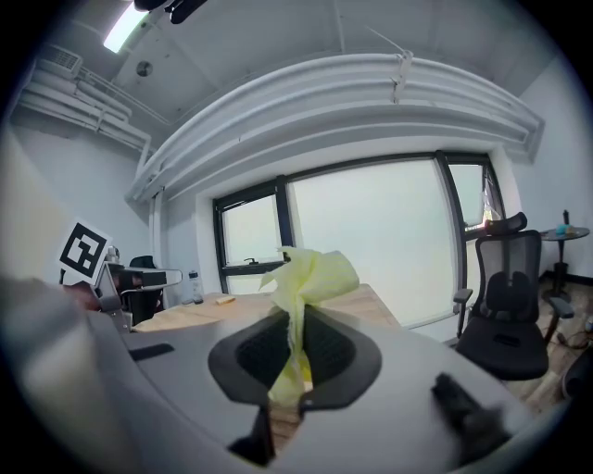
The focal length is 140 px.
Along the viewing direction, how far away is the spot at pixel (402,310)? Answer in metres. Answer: 1.106
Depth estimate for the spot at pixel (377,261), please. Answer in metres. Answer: 1.186
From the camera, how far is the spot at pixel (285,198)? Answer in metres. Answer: 1.313
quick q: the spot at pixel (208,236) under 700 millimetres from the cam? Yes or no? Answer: no
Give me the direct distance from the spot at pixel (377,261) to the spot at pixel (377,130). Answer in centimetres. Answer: 112.1
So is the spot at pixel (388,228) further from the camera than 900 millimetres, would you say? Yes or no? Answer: yes
